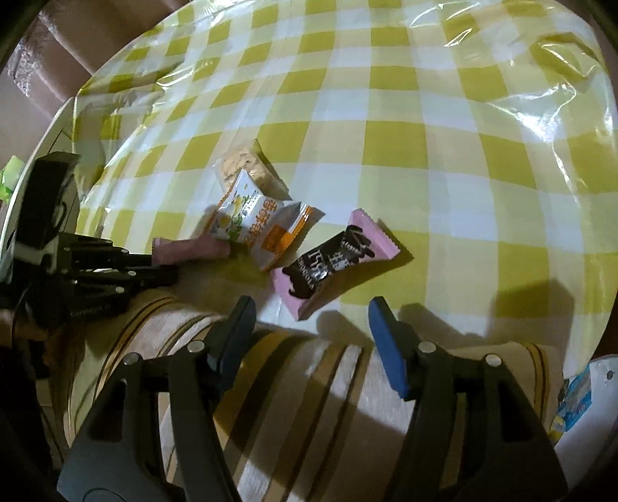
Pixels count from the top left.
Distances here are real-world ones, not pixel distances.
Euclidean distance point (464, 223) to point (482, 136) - 10.1 centimeters.
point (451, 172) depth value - 16.5 centimeters.
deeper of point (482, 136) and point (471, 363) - Point (482, 136).
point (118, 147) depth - 36.1 centimeters.
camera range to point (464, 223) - 15.0 centimeters.
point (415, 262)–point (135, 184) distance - 37.7 centimeters.
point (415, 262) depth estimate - 15.2 centimeters.
